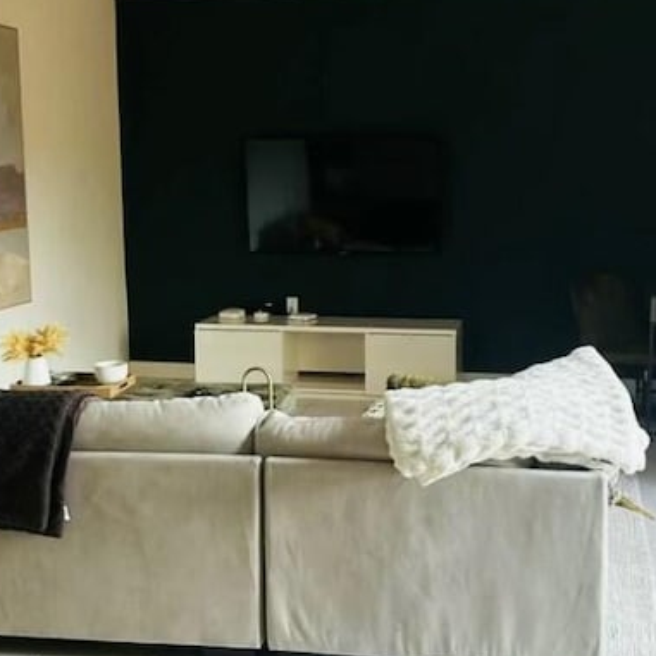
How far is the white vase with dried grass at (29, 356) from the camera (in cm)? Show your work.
Edge pixels: (37, 326), (37, 387)
Actual size ≈ 27.7 cm
Size in the image = 387 - 326 = 61 px
Focal length ≈ 1130 px
Depth = focal length × actual size / size in the image = 1130 × 27.7 / 61 = 513.1 cm
